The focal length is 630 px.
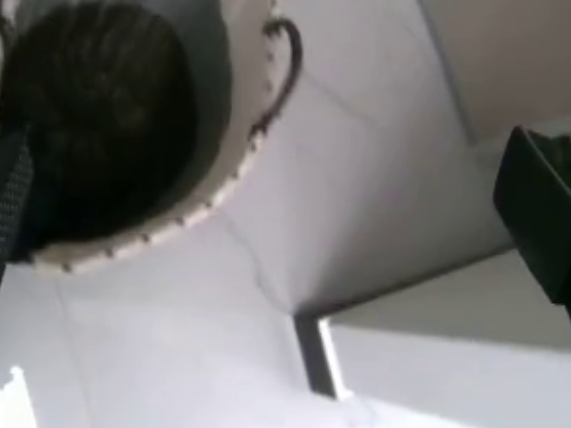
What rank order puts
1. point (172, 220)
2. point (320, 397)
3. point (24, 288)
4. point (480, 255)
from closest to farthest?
point (172, 220)
point (24, 288)
point (320, 397)
point (480, 255)

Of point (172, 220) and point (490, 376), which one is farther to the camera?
point (490, 376)

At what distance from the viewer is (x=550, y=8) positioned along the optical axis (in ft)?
4.10

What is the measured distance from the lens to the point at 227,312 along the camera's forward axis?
1.18 metres

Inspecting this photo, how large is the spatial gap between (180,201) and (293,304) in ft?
1.67

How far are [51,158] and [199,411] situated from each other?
1.682 feet

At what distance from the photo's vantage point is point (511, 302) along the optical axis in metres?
0.98

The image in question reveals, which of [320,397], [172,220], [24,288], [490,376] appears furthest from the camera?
[320,397]

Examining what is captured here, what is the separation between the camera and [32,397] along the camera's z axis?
100.5cm

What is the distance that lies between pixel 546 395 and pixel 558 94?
73.6 centimetres

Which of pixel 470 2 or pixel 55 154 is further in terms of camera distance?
pixel 470 2

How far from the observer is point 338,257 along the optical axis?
4.274 feet

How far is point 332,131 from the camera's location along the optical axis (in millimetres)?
1325

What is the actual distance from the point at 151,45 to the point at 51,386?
0.59m

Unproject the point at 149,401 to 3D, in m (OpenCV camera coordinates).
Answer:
(-0.237, 0.321, 1.093)

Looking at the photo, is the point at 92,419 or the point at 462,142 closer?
the point at 92,419

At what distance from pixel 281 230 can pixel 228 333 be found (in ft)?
0.73

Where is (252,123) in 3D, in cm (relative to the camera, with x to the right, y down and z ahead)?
(-4.1, -10.8, 73.9)

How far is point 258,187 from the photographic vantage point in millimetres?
1229

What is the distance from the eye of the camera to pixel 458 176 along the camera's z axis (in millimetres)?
1477

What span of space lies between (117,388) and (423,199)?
756 mm

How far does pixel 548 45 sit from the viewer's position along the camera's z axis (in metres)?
1.28

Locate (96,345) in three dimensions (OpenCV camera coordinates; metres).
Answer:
(-0.321, 0.221, 1.059)
